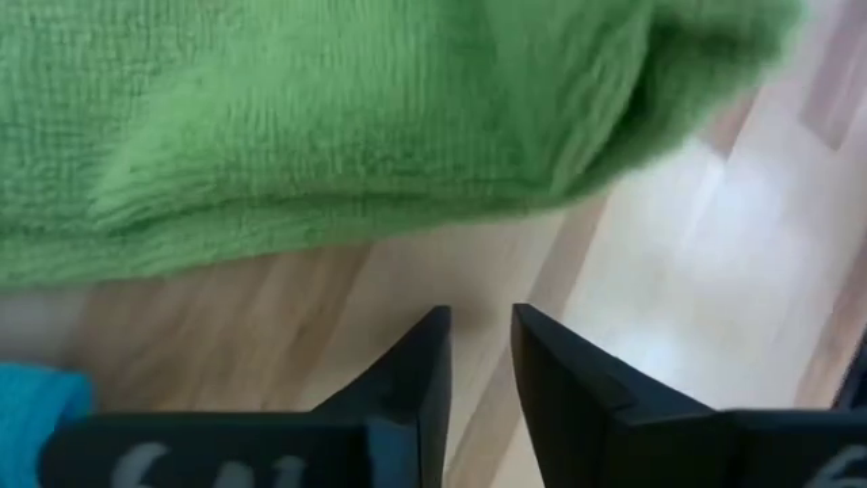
**Question:** how much to move the arm left or right and up or down so it lines up with the green towel located at (230, 129)
Use centimetres. Return JSON. Use signs: + is right and up.
**Answer:** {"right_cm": -5.0, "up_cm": 4.8}

**Question:** Give me the range from the camera to the blue towel located at (46, 395). Use centimetres. Return JSON.
**Answer:** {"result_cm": 7.6}

**Question:** Where is the blue towel located at (46, 395) left-right relative to the gripper fingers, and how far in centimetres? Return JSON. Count right as positive.
**Answer:** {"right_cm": -7.8}

